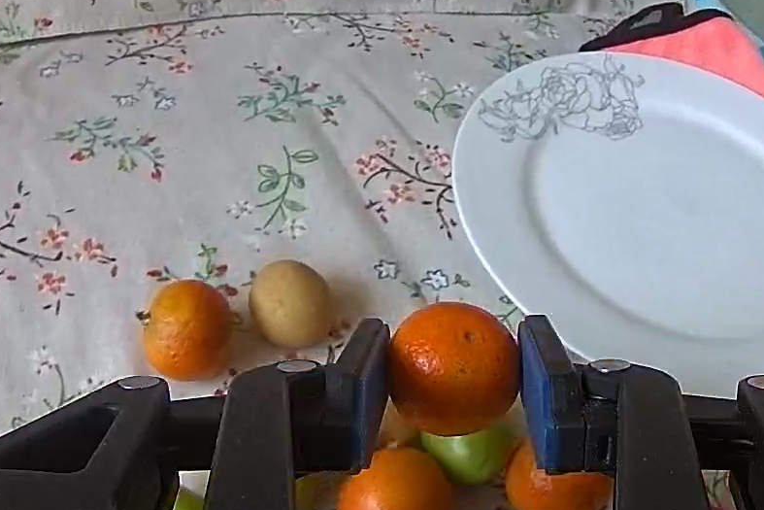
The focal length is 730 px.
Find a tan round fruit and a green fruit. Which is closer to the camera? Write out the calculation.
Tan round fruit: pixel (290, 303), depth: about 21.6 cm
Green fruit: pixel (467, 453), depth: about 18.8 cm
Comparison: 18.8 < 21.6
Closer: green fruit
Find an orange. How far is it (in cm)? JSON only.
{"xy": [453, 366], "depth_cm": 13.4}
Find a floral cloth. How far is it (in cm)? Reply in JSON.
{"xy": [90, 111], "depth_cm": 28.6}
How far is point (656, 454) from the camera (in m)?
0.079
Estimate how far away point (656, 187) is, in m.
0.316
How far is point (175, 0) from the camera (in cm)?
34.2
